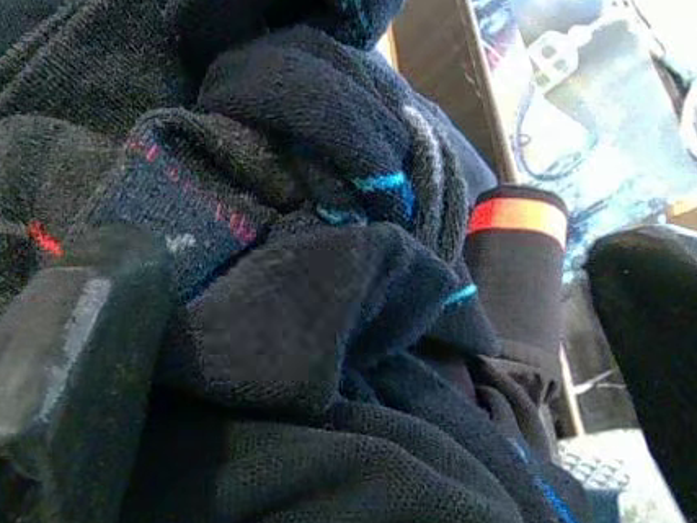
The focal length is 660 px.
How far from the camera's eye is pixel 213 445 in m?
0.096

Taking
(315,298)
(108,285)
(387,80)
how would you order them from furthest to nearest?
(387,80) > (315,298) > (108,285)

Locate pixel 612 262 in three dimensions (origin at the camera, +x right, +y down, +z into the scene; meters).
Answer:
(0.037, 0.000, 0.098)

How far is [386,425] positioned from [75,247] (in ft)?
0.174

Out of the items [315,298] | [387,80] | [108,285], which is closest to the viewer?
[108,285]

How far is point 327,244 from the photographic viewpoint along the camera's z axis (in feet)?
0.323

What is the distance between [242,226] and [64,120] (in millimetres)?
41

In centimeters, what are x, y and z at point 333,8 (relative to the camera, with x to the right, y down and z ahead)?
(-0.3, -4.6, 12.1)

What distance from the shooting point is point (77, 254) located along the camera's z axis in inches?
3.15

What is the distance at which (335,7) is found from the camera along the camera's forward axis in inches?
4.76

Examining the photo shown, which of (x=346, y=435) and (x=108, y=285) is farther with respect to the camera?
(x=346, y=435)

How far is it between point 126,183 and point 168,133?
12 mm

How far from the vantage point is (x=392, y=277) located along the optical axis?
103 mm

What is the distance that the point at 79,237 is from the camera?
0.091m

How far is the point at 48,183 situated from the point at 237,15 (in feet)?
0.151

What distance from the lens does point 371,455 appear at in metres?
0.093

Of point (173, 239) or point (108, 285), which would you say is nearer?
point (108, 285)

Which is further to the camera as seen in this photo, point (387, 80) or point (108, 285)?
point (387, 80)

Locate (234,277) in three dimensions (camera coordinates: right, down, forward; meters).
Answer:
(-0.017, 0.002, 0.100)

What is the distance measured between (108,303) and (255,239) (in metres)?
0.044

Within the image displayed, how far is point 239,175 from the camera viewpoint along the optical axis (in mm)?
109

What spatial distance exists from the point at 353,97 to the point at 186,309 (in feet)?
0.155

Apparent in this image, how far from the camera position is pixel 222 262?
0.341ft
